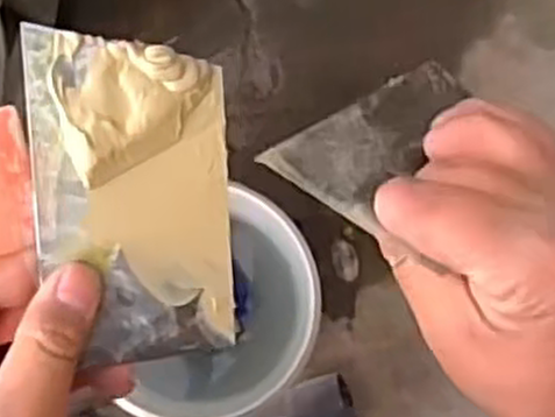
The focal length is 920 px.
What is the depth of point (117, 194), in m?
0.347
